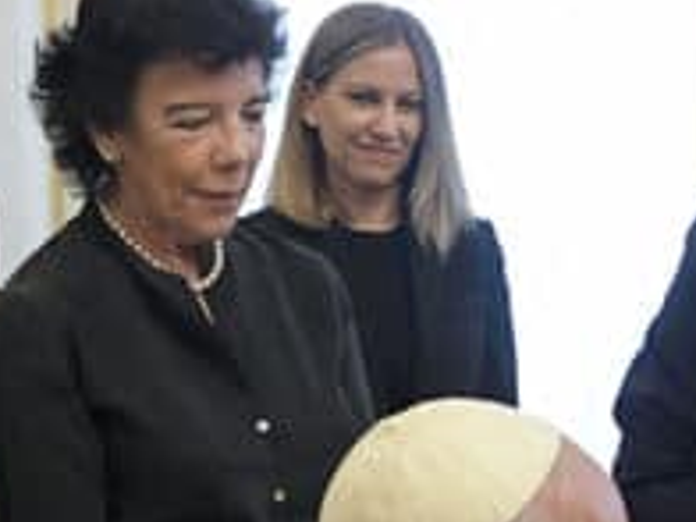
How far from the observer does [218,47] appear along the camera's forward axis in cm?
195

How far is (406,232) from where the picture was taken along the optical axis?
3.25m

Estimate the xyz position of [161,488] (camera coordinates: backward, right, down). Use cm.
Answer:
(-190, -18, 22)

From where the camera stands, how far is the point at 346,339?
2178mm

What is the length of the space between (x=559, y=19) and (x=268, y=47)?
14.7 feet

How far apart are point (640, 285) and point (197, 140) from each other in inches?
180

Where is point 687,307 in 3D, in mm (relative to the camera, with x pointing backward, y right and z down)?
(-1765, 309, 41)

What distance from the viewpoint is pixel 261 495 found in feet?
6.33

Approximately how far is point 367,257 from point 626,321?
329 cm

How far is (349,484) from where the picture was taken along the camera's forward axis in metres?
1.31

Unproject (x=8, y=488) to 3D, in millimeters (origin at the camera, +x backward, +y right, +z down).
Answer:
(-1892, -322, 218)

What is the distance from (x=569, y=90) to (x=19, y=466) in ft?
15.3

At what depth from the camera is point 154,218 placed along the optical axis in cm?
198

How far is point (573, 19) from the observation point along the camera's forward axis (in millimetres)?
6356

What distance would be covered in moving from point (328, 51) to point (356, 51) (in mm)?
62

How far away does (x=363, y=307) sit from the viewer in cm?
320

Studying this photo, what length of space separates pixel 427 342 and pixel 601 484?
189 centimetres

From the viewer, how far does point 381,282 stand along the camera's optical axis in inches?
126
